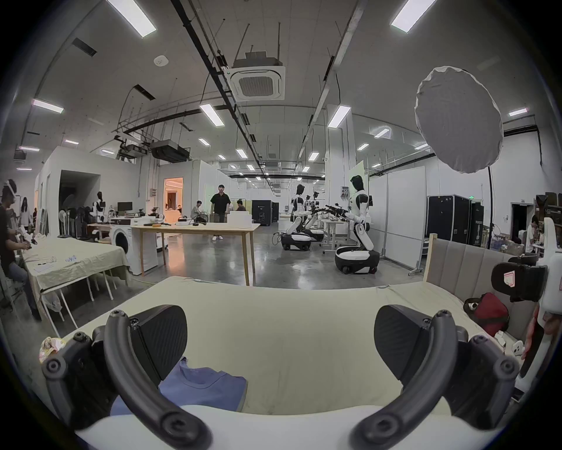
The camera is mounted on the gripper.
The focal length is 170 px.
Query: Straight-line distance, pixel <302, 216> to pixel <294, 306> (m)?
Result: 3.01 m.
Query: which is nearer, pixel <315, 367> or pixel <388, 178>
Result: Pixel <315, 367>.
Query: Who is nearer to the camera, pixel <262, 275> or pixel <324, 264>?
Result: Pixel <262, 275>.
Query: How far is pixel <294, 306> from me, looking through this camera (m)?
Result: 0.82 m.
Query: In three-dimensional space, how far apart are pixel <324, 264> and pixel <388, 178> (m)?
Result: 2.19 m.
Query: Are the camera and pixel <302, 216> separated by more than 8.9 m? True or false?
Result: False.
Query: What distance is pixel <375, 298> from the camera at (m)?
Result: 0.85 m.
